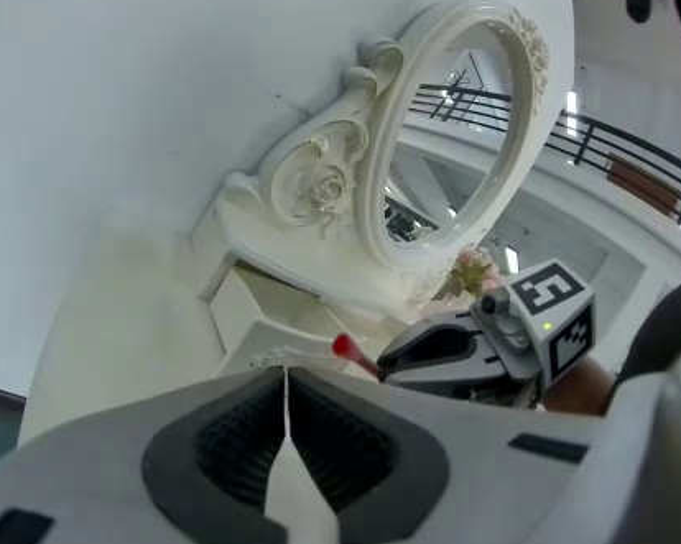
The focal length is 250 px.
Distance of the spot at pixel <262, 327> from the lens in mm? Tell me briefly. Depth: 183 millimetres.
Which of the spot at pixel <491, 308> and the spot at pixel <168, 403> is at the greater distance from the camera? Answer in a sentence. The more distant is the spot at pixel <491, 308>.
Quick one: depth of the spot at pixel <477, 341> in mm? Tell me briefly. Maybe 226 millimetres.
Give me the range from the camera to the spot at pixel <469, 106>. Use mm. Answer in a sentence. The camera is 3784 millimetres from the spot at pixel <469, 106>.
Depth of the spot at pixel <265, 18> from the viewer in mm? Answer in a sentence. The spot at pixel <265, 18> sits about 213 millimetres away.
